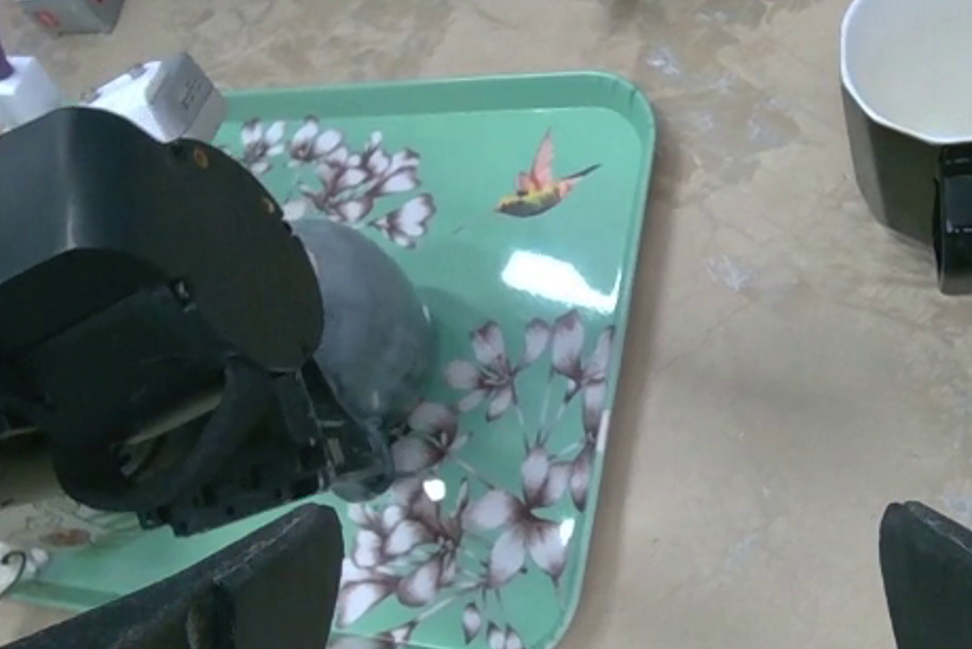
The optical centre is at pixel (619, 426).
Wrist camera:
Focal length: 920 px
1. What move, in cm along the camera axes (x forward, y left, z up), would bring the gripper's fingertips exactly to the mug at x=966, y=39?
(17.2, -12.4, 15.1)
